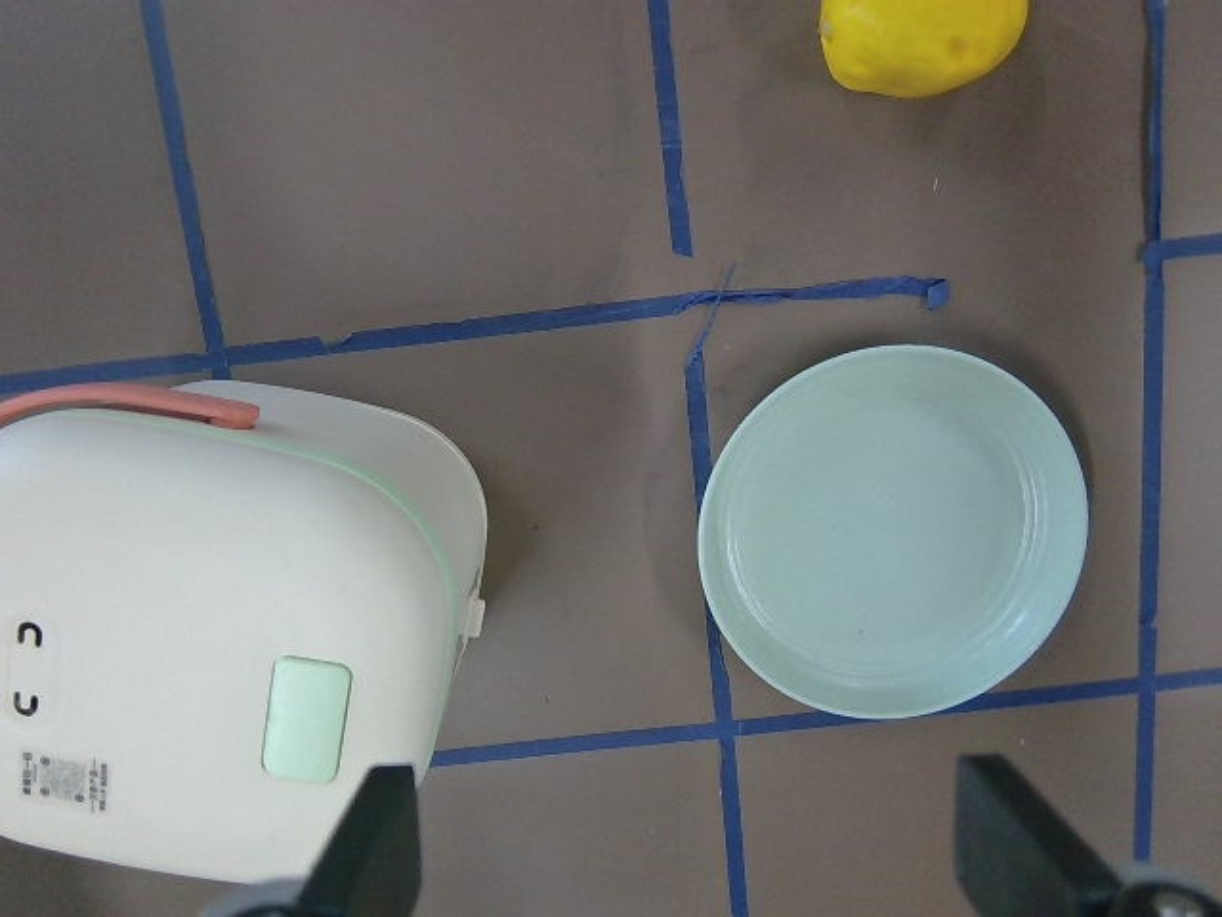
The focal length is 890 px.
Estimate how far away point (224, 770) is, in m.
0.300
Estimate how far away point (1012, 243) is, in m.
0.447
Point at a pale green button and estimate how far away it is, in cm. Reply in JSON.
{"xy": [308, 705], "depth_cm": 29.6}
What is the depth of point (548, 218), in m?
0.445
